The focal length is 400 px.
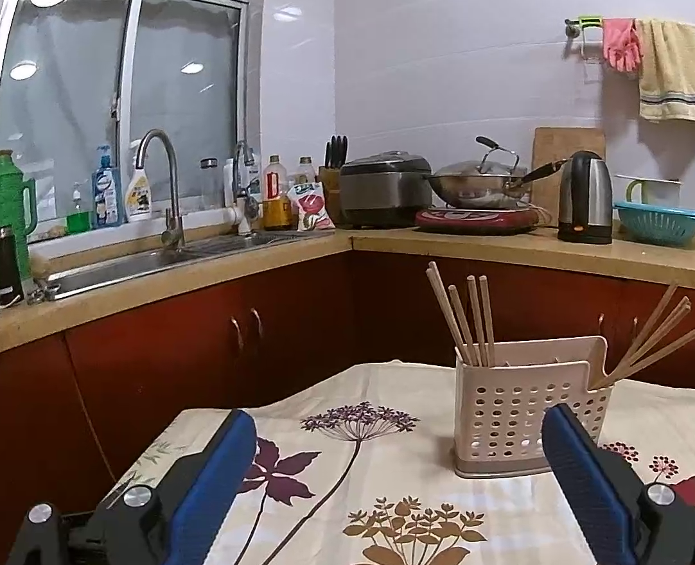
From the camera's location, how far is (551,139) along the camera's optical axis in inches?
45.55

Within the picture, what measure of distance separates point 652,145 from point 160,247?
165.9cm

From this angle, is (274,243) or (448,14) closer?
(274,243)

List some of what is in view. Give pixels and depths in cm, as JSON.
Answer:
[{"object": "flowered cloth", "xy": [397, 555], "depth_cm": 30.4}, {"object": "pale perforated utensil holder", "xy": [525, 417], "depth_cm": 37.0}]

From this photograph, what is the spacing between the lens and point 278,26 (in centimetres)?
146.1

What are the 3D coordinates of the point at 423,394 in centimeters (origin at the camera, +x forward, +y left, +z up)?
(63.1, -12.5, -18.7)

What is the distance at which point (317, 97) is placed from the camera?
5.583ft

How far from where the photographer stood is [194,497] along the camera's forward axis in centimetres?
7.6

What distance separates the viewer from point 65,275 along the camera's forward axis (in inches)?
34.71

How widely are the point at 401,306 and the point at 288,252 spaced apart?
34.0cm

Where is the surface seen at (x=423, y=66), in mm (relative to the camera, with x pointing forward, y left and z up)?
(1443, -288, 905)

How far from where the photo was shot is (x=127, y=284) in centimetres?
66.7

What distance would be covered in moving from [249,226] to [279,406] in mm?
851

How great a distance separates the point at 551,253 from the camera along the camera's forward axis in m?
0.747

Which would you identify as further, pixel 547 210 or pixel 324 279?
pixel 547 210

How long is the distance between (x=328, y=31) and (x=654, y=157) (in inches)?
61.31

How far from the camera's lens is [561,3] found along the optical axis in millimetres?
1003

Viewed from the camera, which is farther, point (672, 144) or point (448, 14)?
point (448, 14)
